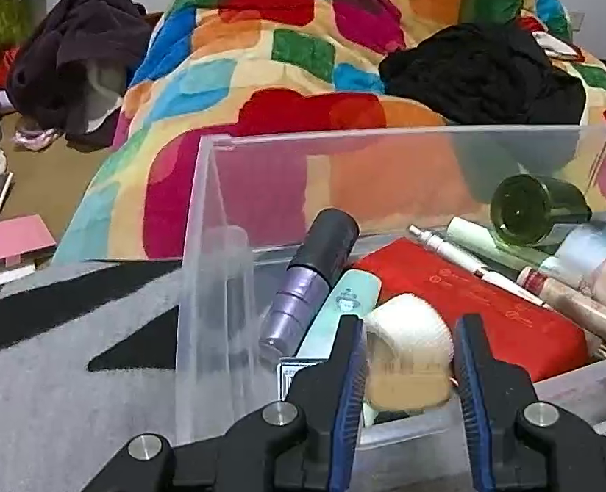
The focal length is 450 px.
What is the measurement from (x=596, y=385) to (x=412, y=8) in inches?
30.19

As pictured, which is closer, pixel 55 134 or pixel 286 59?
pixel 286 59

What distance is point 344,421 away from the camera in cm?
8.2

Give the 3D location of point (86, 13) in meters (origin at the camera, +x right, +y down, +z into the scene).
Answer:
(-0.459, -0.434, 0.739)

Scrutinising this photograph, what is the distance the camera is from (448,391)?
137 mm

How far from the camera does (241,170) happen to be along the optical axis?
232 millimetres

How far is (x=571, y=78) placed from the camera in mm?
573

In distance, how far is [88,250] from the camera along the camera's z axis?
397mm

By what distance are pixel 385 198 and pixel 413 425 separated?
0.527 ft

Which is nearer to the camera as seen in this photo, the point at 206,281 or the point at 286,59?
the point at 206,281

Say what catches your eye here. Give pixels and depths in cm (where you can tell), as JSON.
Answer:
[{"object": "grey-and-black patterned cloth", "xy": [68, 350], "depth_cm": 21.4}, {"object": "patchwork quilt", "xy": [339, 50], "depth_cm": 65.5}, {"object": "tan box", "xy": [405, 376]}, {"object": "mint tube", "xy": [347, 302], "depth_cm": 21.5}, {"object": "purple tube", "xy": [304, 284], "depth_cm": 21.7}]

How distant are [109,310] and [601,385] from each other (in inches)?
9.37

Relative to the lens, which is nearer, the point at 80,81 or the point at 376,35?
the point at 376,35

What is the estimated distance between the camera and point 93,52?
0.716 m

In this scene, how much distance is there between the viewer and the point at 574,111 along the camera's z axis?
549 mm

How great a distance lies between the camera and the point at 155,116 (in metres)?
0.553

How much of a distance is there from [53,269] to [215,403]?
0.187 metres

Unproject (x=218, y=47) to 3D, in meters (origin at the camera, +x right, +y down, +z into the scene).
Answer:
(-0.135, -0.284, 0.612)
